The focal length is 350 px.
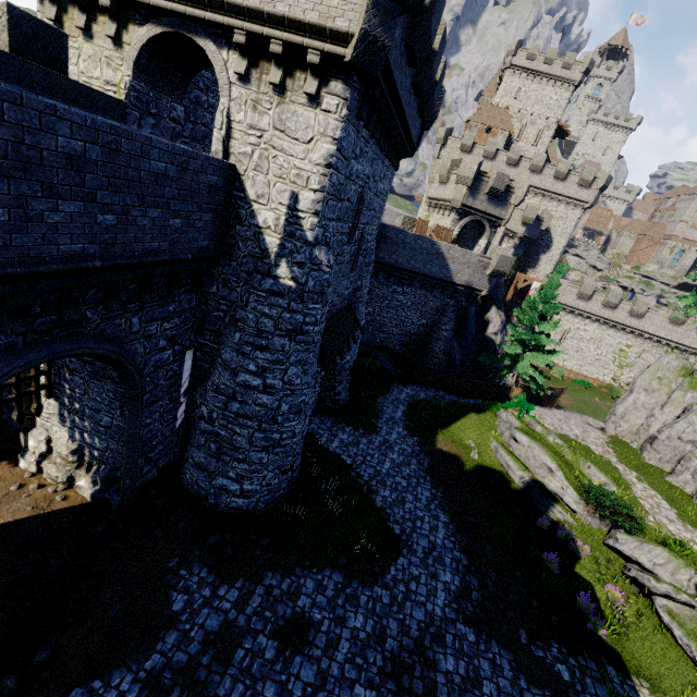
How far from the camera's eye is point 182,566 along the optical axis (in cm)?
1038

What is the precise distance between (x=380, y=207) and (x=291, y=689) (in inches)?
704

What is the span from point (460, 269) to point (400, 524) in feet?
64.9

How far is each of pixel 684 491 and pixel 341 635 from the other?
20061mm

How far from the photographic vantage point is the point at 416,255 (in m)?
25.8

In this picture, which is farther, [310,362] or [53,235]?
[310,362]

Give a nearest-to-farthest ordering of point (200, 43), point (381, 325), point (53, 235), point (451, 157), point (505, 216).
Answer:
point (53, 235), point (200, 43), point (381, 325), point (505, 216), point (451, 157)

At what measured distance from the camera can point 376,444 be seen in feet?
60.7

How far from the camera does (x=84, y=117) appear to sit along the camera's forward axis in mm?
5699

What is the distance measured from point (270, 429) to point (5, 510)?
8.22m

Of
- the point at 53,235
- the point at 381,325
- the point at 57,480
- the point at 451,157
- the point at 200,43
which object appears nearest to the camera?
the point at 53,235

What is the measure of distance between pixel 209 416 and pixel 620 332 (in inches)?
1888

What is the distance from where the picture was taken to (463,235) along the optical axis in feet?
114

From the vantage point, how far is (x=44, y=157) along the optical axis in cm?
537

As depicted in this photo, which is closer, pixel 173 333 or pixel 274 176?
pixel 274 176

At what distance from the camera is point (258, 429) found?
1159 centimetres

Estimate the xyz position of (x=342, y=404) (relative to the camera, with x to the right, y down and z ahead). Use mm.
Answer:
(-364, 3412, 21203)

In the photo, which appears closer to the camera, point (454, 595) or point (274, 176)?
point (274, 176)

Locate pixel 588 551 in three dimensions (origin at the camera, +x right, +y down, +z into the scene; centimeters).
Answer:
(1013, 857, 1470)

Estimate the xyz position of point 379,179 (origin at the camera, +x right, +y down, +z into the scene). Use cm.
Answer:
(132, -718, 1477)

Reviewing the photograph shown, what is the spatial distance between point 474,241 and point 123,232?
31.7 metres

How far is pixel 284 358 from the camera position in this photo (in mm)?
11094

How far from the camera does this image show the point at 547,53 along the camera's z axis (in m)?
48.9
